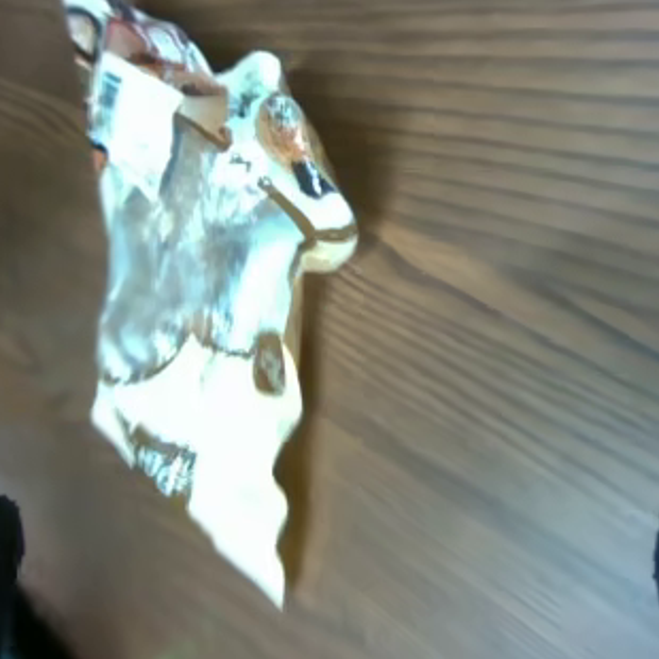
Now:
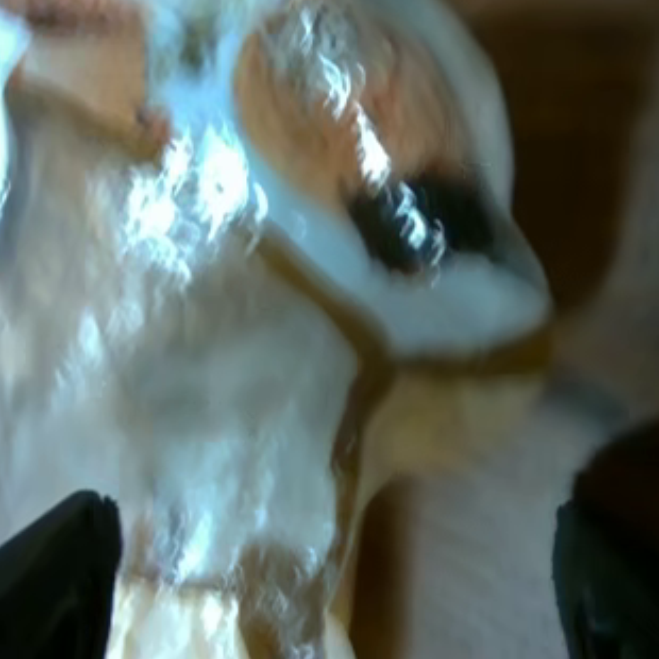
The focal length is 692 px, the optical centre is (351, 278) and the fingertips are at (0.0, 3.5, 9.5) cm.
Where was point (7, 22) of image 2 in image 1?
[174, 90]
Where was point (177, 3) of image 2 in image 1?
[237, 89]
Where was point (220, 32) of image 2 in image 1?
[251, 101]
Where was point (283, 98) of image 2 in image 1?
[272, 128]
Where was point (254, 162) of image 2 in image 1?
[260, 151]
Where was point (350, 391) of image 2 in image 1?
[297, 247]
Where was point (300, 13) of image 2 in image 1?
[279, 97]
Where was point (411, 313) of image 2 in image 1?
[317, 214]
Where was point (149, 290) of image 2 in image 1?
[221, 198]
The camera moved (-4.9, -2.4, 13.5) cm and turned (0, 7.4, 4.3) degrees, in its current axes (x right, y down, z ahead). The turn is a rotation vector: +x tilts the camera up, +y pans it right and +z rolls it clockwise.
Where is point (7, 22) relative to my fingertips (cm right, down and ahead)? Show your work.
Match in image 1: (174, 90)
Lens distortion: small
With the camera's turn undone = (174, 90) rotated by (0, -7.4, -4.3) degrees = (61, 100)
Shift in y = 100 - 22 = 78 px
Pixels from centre = 100 - 278 = -178 px
Depth = (focal length · move down - pixels from centre · move ahead) / shift = (692 · (-2.4) - (-178) · 13.5) / 78 = (-1660.8 - (-2403)) / 78 = 742.2 / 78 = 9.5 cm
Right of the camera = (x - centre x) · depth / focal length = (7 - 351) · 9.5 / 692 = -4.7 cm
Down from the camera = (y - centre y) · depth / focal length = (22 - 278) · 9.5 / 692 = -3.5 cm
From the fingertips = (right, down, depth) - fingertips = (-4.7, -3.5, 9.5) - (0.0, 3.5, 9.5) = (-4.7, -7.0, 0.0) cm
Between the fingers? no
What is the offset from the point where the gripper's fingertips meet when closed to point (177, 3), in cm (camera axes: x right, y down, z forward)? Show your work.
Match in image 1: (237, 89)
Lens distortion: small
With the camera's turn undone = (237, 89) rotated by (0, -7.4, -4.3) degrees = (128, 96)
Shift in y = 96 - 3 = 93 px
Pixels from centre = 96 - 278 = -182 px
Depth = (focal length · move down - pixels from centre · move ahead) / shift = (692 · (-2.4) - (-182) · 13.5) / 93 = (-1660.8 - (-2457)) / 93 = 796.2 / 93 = 8.6 cm
Right of the camera = (x - centre x) · depth / focal length = (177 - 351) · 8.6 / 692 = -2.2 cm
Down from the camera = (y - centre y) · depth / focal length = (3 - 278) · 8.6 / 692 = -3.4 cm
From the fingertips = (right, down, depth) - fingertips = (-2.2, -3.4, 8.6) - (0.0, 3.5, 9.5) = (-2.2, -6.9, -0.9) cm
Between the fingers? no
